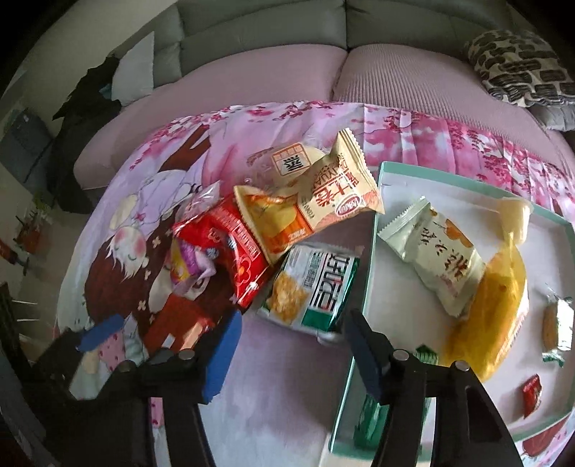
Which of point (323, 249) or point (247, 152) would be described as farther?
point (247, 152)

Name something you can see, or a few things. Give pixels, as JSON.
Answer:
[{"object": "tray", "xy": [370, 284]}]

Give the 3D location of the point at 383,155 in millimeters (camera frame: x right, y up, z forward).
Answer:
(101, 107, 210)

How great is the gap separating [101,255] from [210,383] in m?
0.307

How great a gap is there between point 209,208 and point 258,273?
0.067 meters

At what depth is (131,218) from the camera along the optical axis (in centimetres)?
24.9

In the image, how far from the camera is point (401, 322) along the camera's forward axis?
0.468 feet

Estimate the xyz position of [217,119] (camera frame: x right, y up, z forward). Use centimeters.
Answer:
(-12.8, 23.3, 31.7)

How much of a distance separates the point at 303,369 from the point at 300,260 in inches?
3.21

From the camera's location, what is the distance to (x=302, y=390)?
14.0cm

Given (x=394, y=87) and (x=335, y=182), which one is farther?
(x=394, y=87)

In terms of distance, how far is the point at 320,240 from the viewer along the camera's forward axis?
186 millimetres

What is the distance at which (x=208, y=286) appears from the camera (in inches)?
7.55

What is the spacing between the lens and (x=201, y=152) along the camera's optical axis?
0.881ft

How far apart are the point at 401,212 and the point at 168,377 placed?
0.613 feet

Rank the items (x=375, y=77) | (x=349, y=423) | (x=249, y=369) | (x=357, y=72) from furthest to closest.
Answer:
1. (x=357, y=72)
2. (x=375, y=77)
3. (x=249, y=369)
4. (x=349, y=423)

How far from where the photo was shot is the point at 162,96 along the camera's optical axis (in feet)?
1.794

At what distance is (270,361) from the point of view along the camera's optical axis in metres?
0.155
